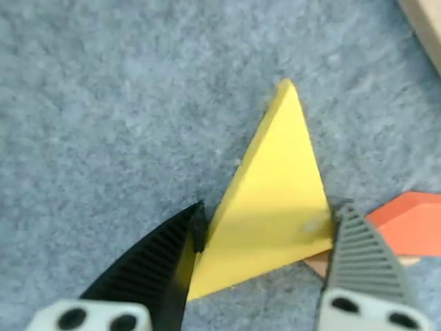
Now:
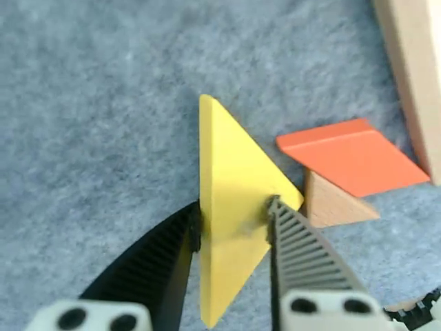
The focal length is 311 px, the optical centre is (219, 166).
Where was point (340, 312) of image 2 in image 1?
on the gripper
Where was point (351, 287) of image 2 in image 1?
on the gripper
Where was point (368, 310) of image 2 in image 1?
on the gripper
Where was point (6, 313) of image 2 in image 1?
out of view
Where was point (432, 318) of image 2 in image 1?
out of view
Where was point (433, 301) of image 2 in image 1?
out of view
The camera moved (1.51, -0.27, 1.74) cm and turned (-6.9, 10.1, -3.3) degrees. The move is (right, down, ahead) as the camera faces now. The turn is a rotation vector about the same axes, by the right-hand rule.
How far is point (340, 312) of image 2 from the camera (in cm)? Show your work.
In image 1: it moves with the camera, so can't triangulate
Depth by eye ~ 7.3 cm
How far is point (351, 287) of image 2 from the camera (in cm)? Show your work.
In image 1: it moves with the camera, so can't triangulate
Depth by eye ~ 8.2 cm
